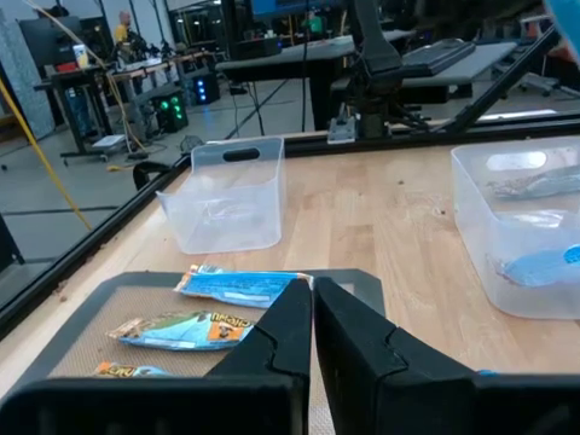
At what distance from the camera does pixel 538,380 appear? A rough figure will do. 0.04 metres
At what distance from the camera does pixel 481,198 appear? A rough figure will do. 0.32 metres
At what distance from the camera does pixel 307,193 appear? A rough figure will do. 0.58 metres
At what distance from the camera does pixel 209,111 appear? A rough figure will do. 4.91 metres
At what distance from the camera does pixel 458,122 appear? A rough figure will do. 0.69 metres
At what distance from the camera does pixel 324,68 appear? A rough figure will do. 1.12 metres
